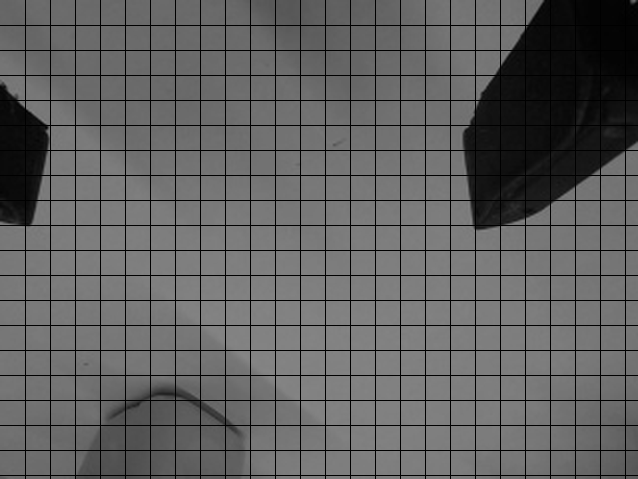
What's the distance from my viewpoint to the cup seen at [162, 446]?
About 23.5 cm.
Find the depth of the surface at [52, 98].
About 16.8 cm.
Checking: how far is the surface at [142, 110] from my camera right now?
About 17.2 cm.
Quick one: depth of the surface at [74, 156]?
About 18.2 cm.
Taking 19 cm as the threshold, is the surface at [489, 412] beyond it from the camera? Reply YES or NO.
YES.
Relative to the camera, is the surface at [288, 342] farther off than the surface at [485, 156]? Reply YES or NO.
YES.
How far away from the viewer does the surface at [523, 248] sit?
About 21.2 cm.
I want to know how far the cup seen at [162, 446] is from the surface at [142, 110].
About 18.0 cm.
